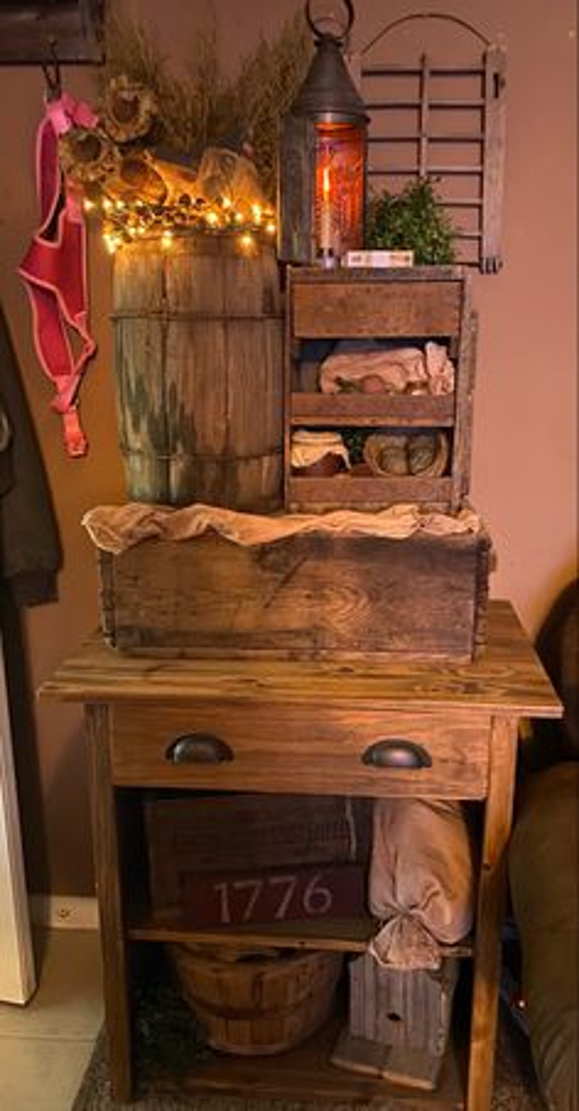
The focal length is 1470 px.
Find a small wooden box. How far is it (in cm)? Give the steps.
Location: (300, 597)
Edge pixels: (104, 597), (486, 597)
Size in the image = 486 − 104 = 382 px
Physical size ≈ 59.4 cm
Depth = focal length × physical size ÷ size in the image = 1470 × 59.4 ÷ 382 = 228.6 cm
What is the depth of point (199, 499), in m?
2.319
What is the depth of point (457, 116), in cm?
246.5
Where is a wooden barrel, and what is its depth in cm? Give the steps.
Location: (199, 371)
Edge pixels: (190, 234), (209, 503)
Size in the image = √((209 − 190)² + (503 − 234)²) = 270 px
Physical size ≈ 41.8 cm
Depth = focal length × physical size ÷ size in the image = 1470 × 41.8 ÷ 270 = 227.6 cm
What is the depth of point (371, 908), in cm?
239.3
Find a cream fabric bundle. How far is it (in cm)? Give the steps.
Location: (420, 881)
Edge pixels: (415, 967), (423, 800)
Size in the image = √((423 − 415)² + (967 − 800)²) = 167 px
Physical size ≈ 26.7 cm
Depth = focal length × physical size ÷ size in the image = 1470 × 26.7 ÷ 167 = 235.0 cm
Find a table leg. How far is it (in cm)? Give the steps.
Location: (111, 903)
Edge pixels: (96, 707), (126, 1099)
Size in the image = √((126 − 96)² + (1099 − 707)²) = 393 px
Physical size ≈ 64.2 cm
Depth = focal length × physical size ÷ size in the image = 1470 × 64.2 ÷ 393 = 240.1 cm
